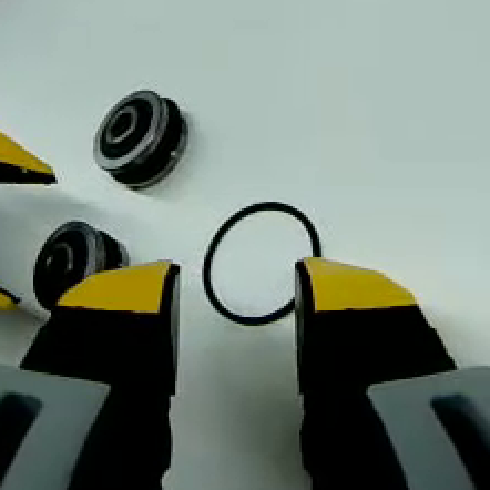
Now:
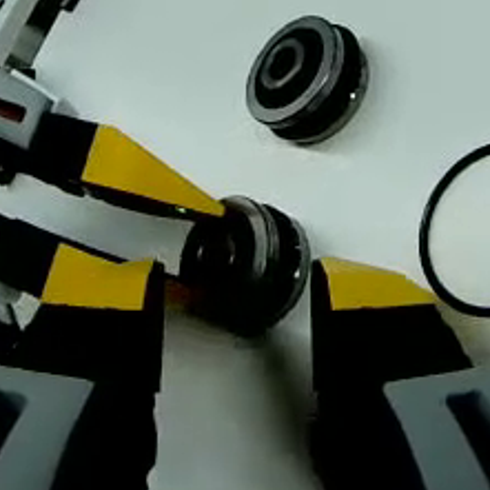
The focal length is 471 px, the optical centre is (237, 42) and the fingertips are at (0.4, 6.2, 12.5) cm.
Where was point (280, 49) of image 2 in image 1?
[121, 114]
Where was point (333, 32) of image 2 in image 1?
[161, 104]
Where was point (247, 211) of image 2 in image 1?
[85, 233]
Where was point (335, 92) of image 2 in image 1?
[158, 150]
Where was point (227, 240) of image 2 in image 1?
[68, 253]
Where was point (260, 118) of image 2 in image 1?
[101, 164]
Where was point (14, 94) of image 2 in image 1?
out of view
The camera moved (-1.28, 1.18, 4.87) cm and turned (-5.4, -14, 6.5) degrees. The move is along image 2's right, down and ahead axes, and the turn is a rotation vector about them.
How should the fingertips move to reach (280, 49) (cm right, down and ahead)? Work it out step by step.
In image 1: (121, 114)
Lens distortion: too large to triangulate
Depth by eye ≈ 16.3 cm
Right of the camera = (x - centre x) × depth / focal length = (280 - 237) × 16.3 / 471 = 1.5 cm
Down from the camera = (y - centre y) × depth / focal length = (49 - 42) × 16.3 / 471 = 0.2 cm
Offset = (right, down, depth) - fingertips = (1.5, 0.2, 16.3) - (0.4, 6.2, 12.5) = (1.1, -6.0, 3.8) cm
Between the fingers? no
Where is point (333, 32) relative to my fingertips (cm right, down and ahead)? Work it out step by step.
In image 1: (161, 104)
Lens distortion: small
With the camera's turn undone = (161, 104) rotated by (5.4, 14, -6.5) degrees = (282, 60)
Disparity in x = 282 - 333 = -51 px
Pixels from centre = 282 - 237 = 45 px
Depth = (focal length × move right - pixels from centre × move ahead) / disparity = (471 × (-1.28) - 45 × 4.87) / (-51) = (-602.88 - 219.15) / (-51) = -822.03 / (-51) = 16.1 cm
Right of the camera = (x - centre x) × depth / focal length = (333 - 237) × 16.1 / 471 = 3.3 cm
Down from the camera = (y - centre y) × depth / focal length = (32 - 42) × 16.1 / 471 = -0.3 cm
Offset = (right, down, depth) - fingertips = (3.3, -0.3, 16.1) - (0.4, 6.2, 12.5) = (2.9, -6.5, 3.6) cm
Between the fingers? no
